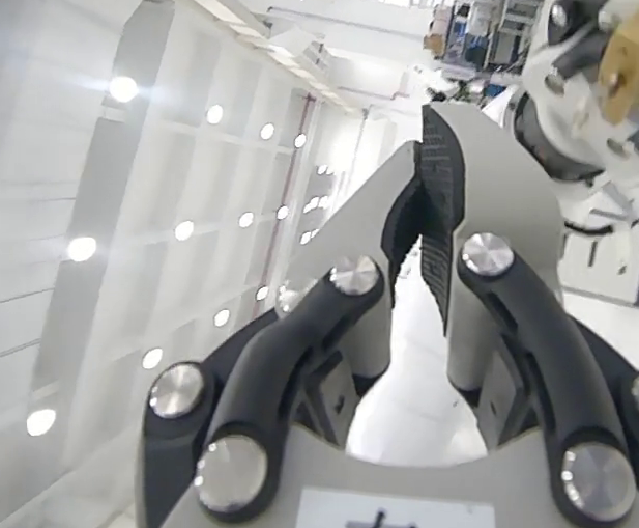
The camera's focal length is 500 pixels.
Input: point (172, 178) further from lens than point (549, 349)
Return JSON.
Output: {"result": true}
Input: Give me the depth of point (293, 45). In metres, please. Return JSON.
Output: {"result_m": 4.79}
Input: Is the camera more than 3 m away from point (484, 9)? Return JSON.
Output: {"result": true}
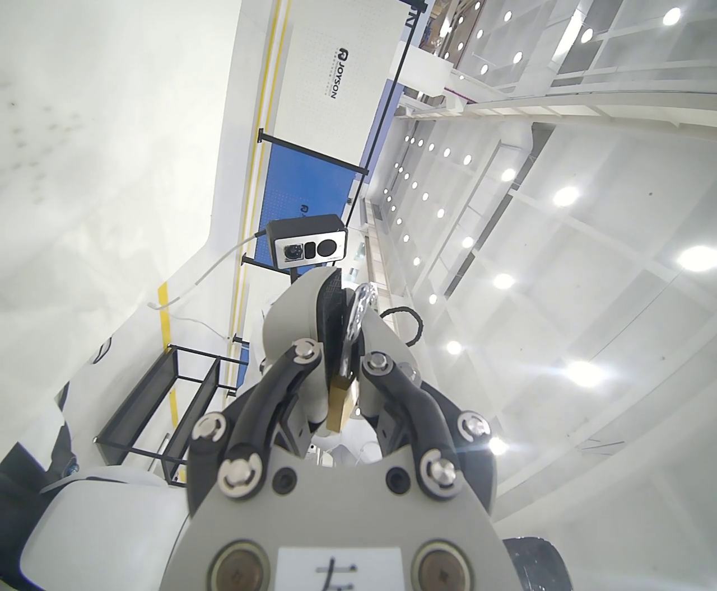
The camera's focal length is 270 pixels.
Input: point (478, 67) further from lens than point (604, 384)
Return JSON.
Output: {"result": true}
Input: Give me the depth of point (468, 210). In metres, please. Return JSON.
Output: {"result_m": 10.03}
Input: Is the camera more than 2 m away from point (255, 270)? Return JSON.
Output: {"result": true}
